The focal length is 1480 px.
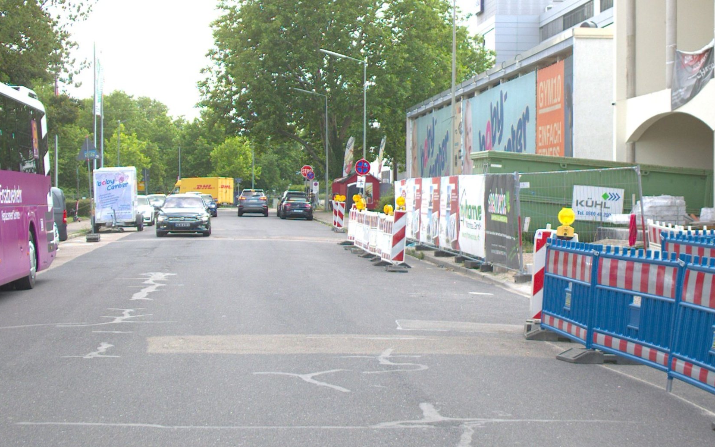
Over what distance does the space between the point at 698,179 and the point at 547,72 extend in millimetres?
19800

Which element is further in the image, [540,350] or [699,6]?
[699,6]

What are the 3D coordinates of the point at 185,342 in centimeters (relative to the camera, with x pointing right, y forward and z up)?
(-167, 1438, -115)

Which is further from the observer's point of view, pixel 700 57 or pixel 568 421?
pixel 700 57

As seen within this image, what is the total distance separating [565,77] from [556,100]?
1917mm

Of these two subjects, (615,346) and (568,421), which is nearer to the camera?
(568,421)

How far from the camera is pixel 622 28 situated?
172 ft

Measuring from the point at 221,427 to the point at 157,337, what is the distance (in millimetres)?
5460

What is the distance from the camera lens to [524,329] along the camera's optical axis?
1655 centimetres

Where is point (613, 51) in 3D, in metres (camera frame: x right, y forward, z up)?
(9.06, 52.36, 6.04)

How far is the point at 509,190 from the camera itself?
95.4 ft

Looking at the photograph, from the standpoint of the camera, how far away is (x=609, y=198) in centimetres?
4139

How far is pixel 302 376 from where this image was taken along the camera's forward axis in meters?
11.9

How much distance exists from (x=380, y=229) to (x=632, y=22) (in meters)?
13.8

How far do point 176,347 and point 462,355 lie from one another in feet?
8.85

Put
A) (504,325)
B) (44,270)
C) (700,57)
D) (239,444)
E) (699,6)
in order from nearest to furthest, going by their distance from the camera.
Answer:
(239,444), (504,325), (44,270), (700,57), (699,6)

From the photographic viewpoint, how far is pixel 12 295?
2072 centimetres

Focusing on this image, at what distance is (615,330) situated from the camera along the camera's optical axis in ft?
45.3

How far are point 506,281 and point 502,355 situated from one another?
470 inches

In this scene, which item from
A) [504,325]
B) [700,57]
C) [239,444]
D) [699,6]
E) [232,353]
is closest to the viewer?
[239,444]

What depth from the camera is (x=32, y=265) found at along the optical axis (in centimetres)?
2207

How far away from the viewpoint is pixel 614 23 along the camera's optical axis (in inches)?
2061

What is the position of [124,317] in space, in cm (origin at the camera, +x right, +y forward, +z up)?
(-266, 1689, -107)
